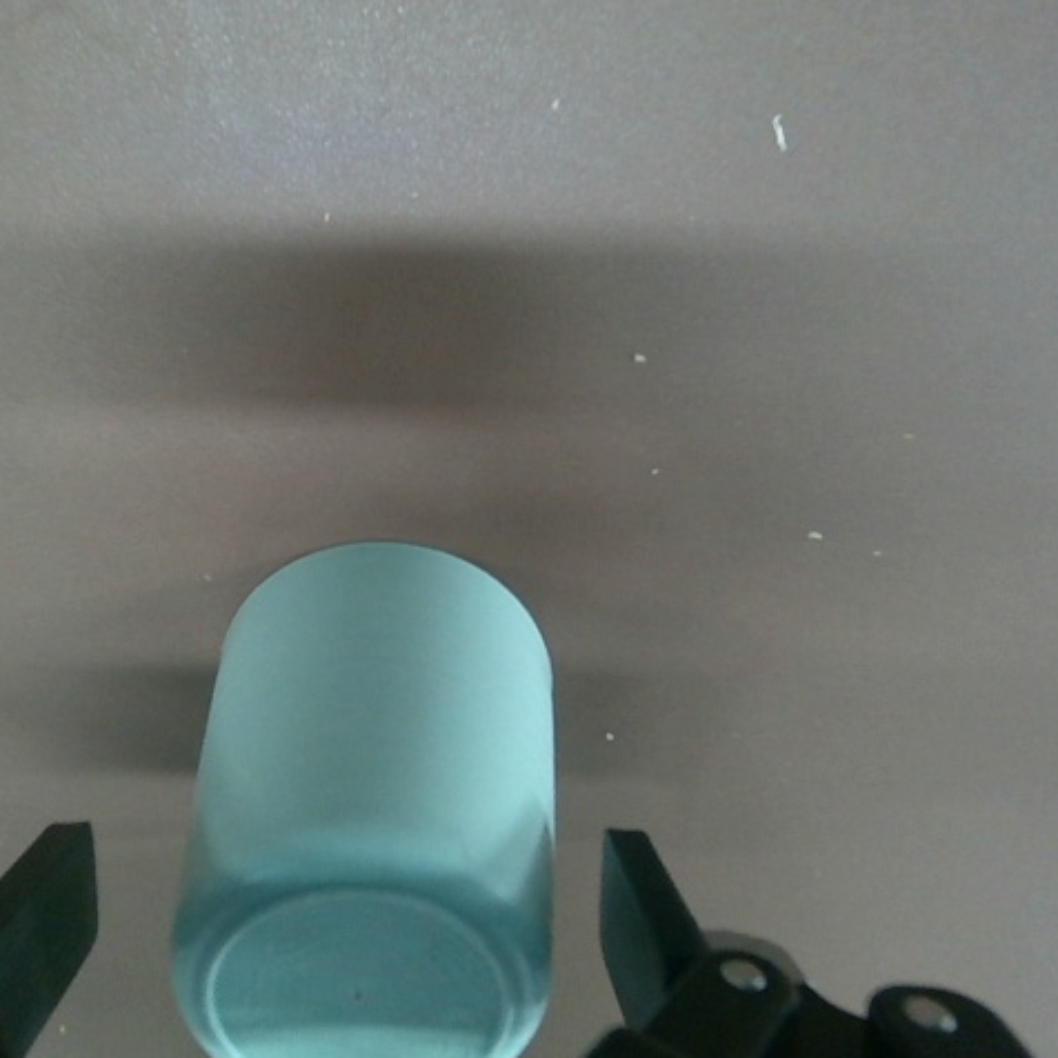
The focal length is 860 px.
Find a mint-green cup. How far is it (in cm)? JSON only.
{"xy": [367, 910], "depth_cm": 10.9}
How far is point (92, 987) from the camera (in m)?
0.233
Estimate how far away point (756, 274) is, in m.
0.160
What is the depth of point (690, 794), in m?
0.206
